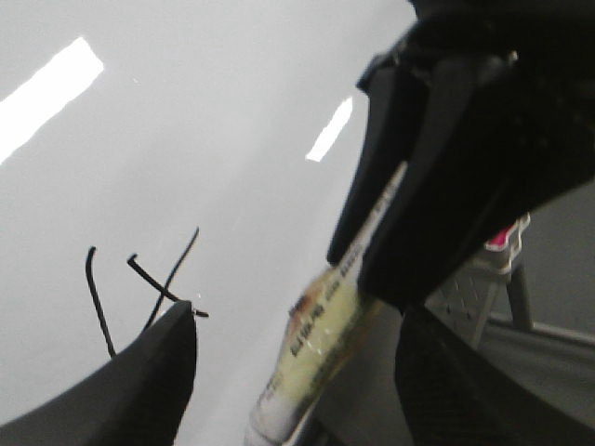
The z-distance from the camera to the surface at (105, 276) is 25 cm.
The z-distance from the camera to the surface at (299, 197) is 30 cm.
Looking at the surface at (76, 72) and the surface at (490, 394), what sits nearer the lens is the surface at (490, 394).
Of the surface at (42, 427) and the surface at (243, 260), the lower depth value goes to the surface at (42, 427).
In camera coordinates, the surface at (38, 243) has a depth of 24 cm.
